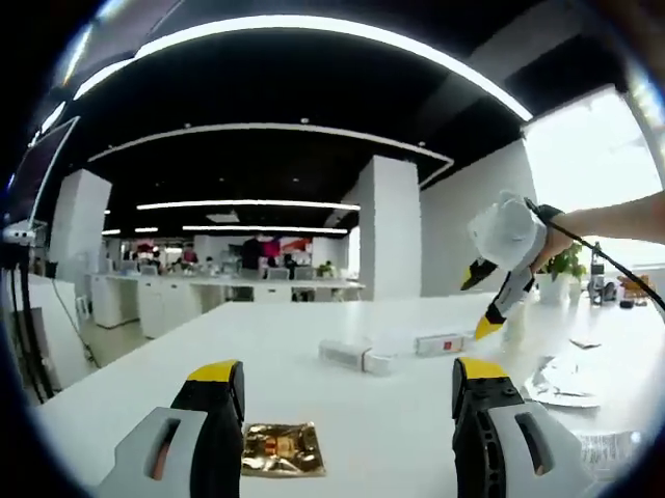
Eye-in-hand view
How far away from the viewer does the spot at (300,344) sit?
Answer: 0.41 m
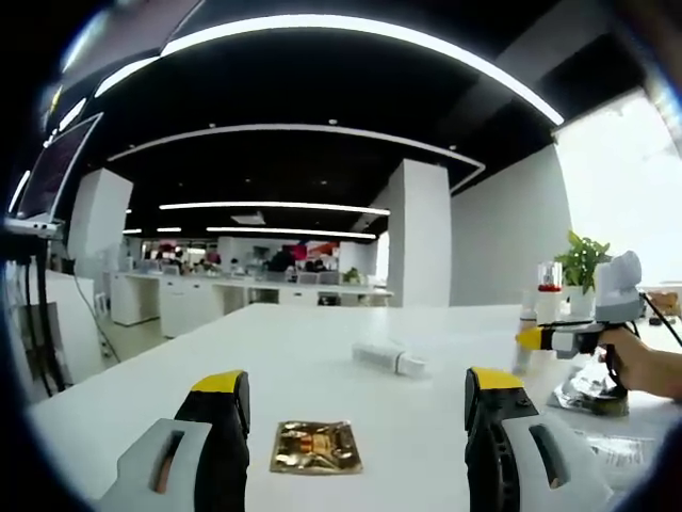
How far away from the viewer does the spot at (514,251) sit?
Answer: 2.39 m
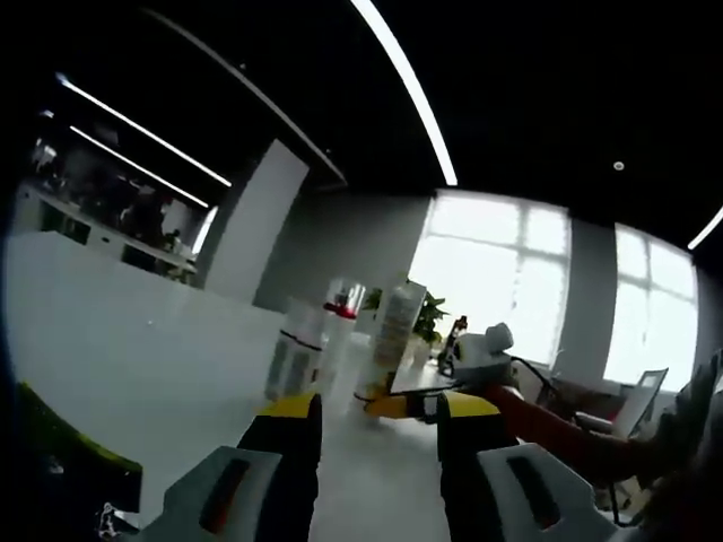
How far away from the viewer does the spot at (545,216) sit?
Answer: 2.06 m
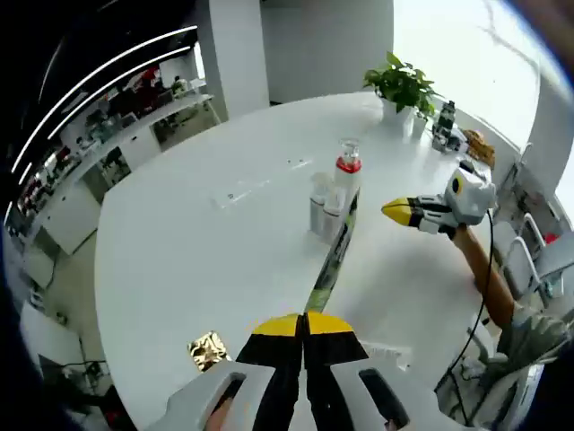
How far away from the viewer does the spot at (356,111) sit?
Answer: 0.87 m
